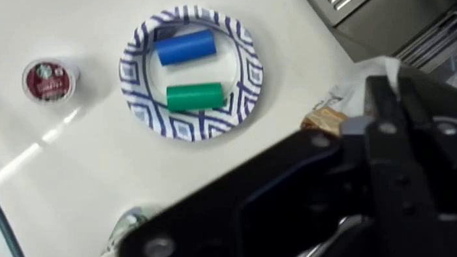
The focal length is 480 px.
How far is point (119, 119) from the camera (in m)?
0.544
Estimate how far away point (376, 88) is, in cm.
15.8
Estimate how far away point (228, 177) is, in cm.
10.6
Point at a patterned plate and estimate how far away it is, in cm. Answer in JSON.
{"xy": [190, 126], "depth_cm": 53.7}
